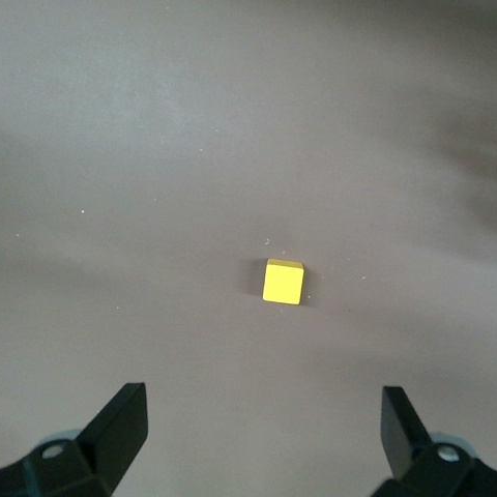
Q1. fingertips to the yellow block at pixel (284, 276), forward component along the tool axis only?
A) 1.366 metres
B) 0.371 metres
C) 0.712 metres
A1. B

